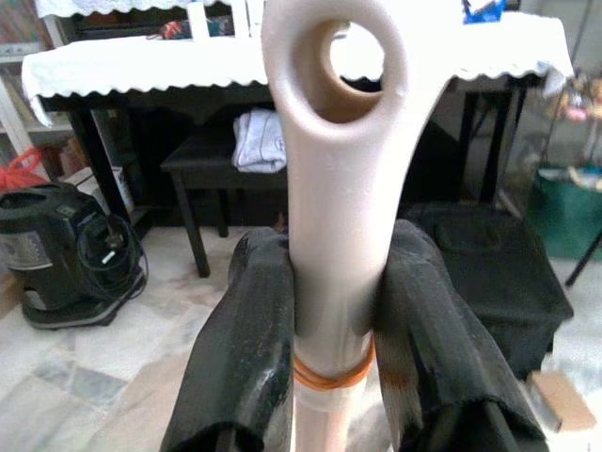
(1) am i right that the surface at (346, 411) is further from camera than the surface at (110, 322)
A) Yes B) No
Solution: B) No
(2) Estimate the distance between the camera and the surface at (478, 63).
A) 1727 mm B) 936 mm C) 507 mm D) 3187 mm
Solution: B) 936 mm
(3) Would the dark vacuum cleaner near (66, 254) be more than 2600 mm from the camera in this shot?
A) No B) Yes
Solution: A) No
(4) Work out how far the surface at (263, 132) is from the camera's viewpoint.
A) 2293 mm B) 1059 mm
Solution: B) 1059 mm
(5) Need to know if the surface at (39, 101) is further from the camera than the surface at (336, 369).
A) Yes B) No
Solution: A) Yes
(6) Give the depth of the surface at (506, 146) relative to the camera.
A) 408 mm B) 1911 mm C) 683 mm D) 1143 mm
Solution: D) 1143 mm
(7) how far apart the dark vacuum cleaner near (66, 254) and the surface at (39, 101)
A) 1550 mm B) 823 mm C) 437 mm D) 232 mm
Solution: C) 437 mm
